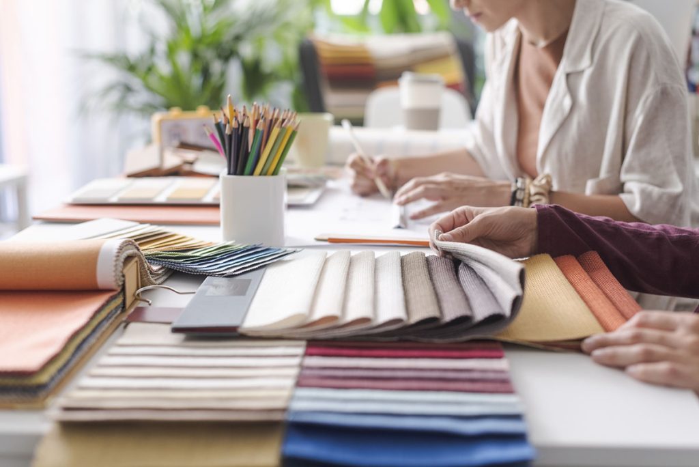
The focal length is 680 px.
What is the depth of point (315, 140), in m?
1.619
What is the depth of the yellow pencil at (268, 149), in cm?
89.6
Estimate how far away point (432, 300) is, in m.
0.644
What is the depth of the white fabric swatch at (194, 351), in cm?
56.4
